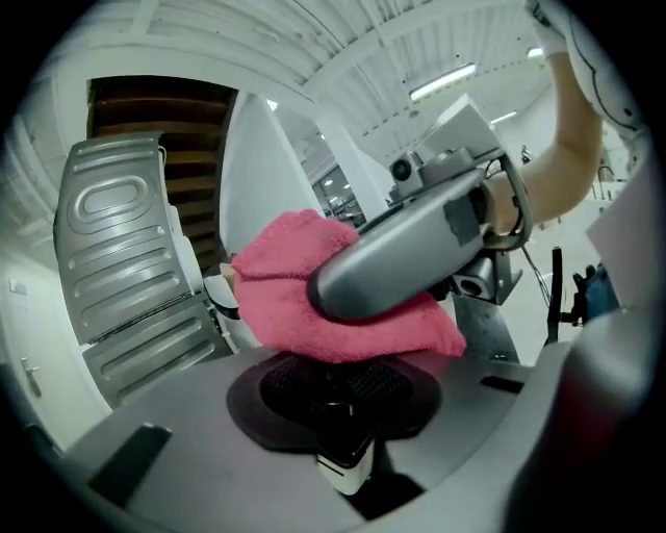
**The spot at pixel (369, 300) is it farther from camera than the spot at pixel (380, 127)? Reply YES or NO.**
NO

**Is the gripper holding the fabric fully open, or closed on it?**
Closed on it

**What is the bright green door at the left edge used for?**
The door is white, not green

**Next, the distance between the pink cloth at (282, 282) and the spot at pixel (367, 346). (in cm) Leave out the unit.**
5.5

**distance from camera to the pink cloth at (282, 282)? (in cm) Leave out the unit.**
7.9

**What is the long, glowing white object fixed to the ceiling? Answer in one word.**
Light

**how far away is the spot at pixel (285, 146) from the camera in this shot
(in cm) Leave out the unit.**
100.7

